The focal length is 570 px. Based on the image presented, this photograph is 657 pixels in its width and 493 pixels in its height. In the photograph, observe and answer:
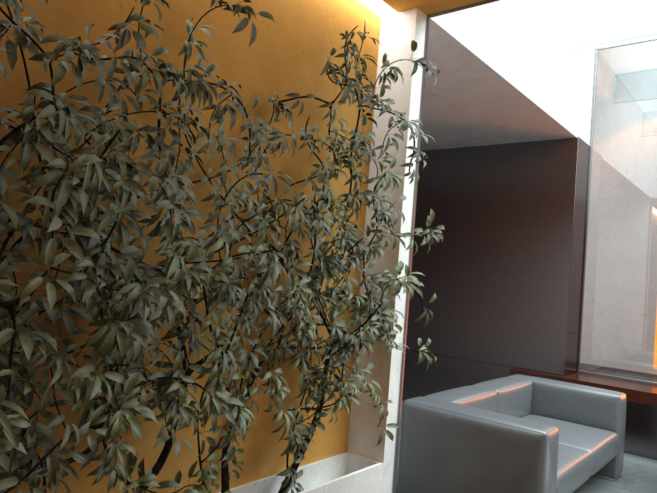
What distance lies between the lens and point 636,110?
587cm

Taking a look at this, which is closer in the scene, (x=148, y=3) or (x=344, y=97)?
(x=148, y=3)

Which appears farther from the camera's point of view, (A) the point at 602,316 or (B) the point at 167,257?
(A) the point at 602,316

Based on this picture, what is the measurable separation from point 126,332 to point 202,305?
0.71 meters

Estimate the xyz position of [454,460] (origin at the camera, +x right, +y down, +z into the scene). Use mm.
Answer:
(747, 1268, 3373)

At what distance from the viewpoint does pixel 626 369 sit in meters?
5.72

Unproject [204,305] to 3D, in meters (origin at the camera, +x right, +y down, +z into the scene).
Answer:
(-0.54, 0.26, 2.48)

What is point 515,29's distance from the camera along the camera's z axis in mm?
4441

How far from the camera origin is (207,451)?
8.26ft

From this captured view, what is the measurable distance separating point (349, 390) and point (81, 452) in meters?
1.21

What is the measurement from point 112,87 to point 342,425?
2.26 metres

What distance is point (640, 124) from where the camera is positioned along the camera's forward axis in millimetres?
5840

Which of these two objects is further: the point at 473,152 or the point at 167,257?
the point at 473,152

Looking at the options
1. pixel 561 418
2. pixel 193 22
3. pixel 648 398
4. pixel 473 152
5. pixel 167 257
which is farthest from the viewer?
pixel 473 152

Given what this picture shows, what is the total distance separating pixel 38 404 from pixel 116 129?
2.98ft

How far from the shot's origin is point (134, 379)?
166 cm

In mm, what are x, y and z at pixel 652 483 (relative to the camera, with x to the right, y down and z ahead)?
(2521, 1846, 4431)

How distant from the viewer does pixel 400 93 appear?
3312mm

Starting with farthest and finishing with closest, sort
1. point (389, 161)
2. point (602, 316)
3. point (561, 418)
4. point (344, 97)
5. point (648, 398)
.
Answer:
point (602, 316) → point (648, 398) → point (561, 418) → point (389, 161) → point (344, 97)

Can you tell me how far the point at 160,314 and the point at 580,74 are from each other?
5.47 meters

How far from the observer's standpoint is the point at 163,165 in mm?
1885

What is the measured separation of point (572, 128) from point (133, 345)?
521cm

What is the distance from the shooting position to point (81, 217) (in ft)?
5.81
